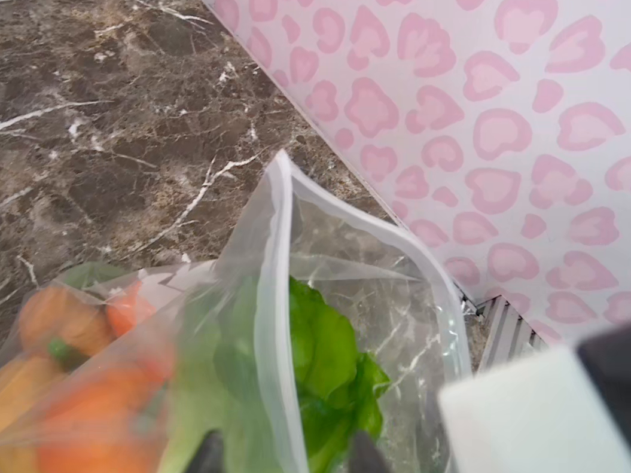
Is the spot at (376, 182) nearer to the camera than the spot at (446, 110), or the other way round? Tell me briefly.

That's the spot at (446, 110).

Estimate the distance between the camera and the spot at (577, 55). Give it in millimeters. Tell me briefly.

Looks like 478 mm.

Need depth of the spot at (118, 210) from the camera. Give it in millimeters. Tell me briefly.

I'd estimate 393 mm.

